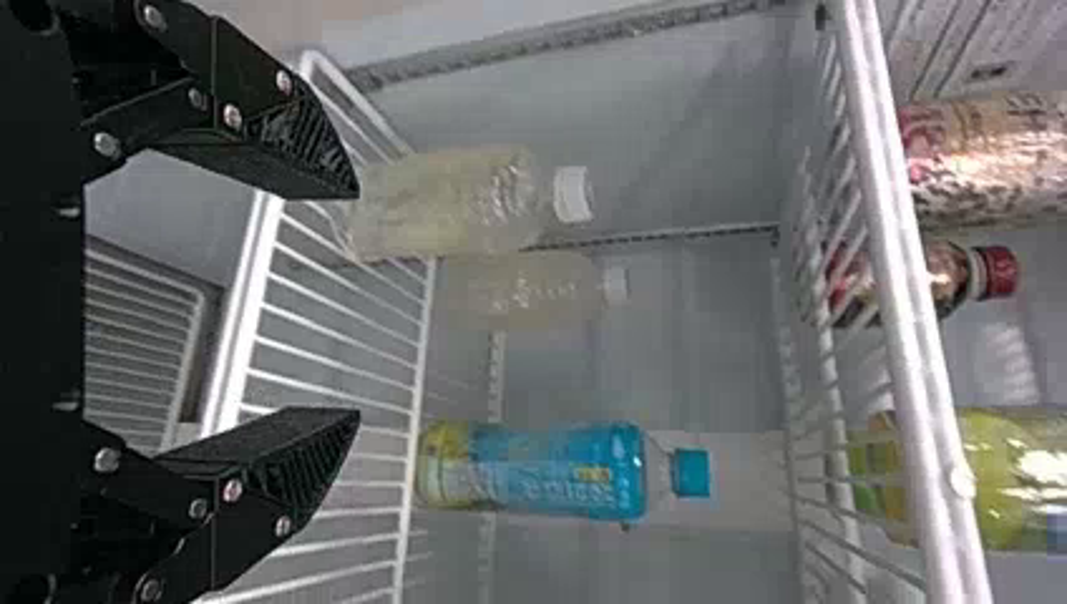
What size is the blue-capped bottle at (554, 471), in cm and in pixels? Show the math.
Actual span ≈ 20.0 cm
Opposite edges: (419, 470), (710, 474)
Span in the image = √((710 − 419)² + (474 − 470)²) = 291 px
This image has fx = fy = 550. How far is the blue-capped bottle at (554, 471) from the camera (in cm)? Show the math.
Depth = focal length × actual span ÷ span in the image = 550 × 20.0 ÷ 291 = 37.8 cm
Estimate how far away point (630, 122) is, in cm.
38.1
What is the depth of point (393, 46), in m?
0.322
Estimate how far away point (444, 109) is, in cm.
37.3
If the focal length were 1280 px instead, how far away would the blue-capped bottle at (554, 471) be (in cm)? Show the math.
Depth = focal length × actual span ÷ span in the image = 1280 × 20.0 ÷ 291 = 88.0 cm
